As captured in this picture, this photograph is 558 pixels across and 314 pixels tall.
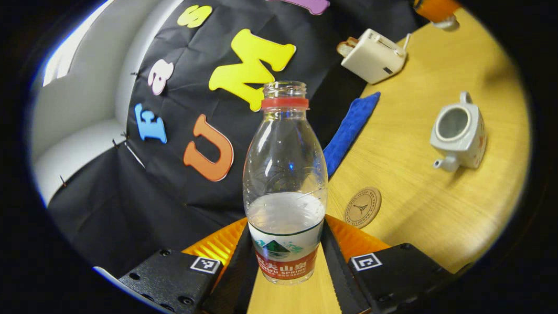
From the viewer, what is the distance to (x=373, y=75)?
45.5 cm

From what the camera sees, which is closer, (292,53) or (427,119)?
(427,119)

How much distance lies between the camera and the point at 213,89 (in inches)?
23.37

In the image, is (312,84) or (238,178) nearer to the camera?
(312,84)

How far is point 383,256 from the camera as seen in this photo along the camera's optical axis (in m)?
0.062

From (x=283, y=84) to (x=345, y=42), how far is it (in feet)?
2.025

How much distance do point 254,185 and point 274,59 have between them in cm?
60.5

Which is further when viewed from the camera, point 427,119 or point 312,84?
point 312,84

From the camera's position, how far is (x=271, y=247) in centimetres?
10.2

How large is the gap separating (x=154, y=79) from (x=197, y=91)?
40.8cm

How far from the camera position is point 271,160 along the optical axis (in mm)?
97

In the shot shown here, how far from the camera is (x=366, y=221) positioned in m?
0.231

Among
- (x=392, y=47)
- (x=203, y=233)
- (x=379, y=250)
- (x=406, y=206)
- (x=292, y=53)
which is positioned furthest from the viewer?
(x=203, y=233)

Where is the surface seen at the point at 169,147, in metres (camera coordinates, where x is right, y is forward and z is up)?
(-0.585, 0.757, 0.050)

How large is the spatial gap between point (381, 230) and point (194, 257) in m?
0.237

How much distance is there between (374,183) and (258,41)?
2.207ft

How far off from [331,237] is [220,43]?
80.3 cm

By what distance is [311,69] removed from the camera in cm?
52.5

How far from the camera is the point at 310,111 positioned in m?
0.562

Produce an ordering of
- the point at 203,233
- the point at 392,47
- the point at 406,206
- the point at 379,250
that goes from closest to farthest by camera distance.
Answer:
the point at 379,250, the point at 406,206, the point at 392,47, the point at 203,233

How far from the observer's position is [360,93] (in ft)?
1.861

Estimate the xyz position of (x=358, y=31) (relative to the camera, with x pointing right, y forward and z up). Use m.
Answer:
(0.337, 0.466, 0.613)

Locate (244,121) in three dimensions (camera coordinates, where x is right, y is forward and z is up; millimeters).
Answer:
(-132, 614, 154)
